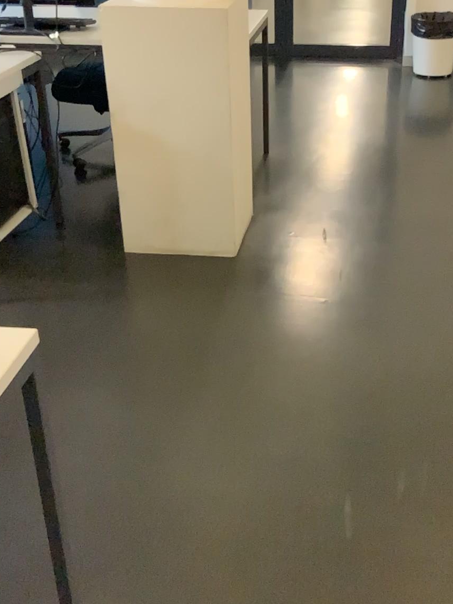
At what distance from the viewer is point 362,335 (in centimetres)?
283

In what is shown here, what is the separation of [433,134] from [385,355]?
2.56 m

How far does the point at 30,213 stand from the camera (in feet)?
11.6

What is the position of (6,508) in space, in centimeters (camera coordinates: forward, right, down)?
(214, -54, 51)

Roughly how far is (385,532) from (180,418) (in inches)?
28.2

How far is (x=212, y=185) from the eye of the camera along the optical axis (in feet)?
10.9

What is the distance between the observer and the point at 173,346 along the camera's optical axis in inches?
111

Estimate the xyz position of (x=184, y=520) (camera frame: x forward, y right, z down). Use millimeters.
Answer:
(2071, -101, 533)

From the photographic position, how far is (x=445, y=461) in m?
2.22

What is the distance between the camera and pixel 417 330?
2830 millimetres

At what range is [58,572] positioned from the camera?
67.4 inches

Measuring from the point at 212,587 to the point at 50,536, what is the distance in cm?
43

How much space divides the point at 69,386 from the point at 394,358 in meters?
1.02

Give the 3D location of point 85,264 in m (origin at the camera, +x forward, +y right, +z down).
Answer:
(3.42, -0.56, -0.15)

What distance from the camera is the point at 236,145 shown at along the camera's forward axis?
3.34 metres

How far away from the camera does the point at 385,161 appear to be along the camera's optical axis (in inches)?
175
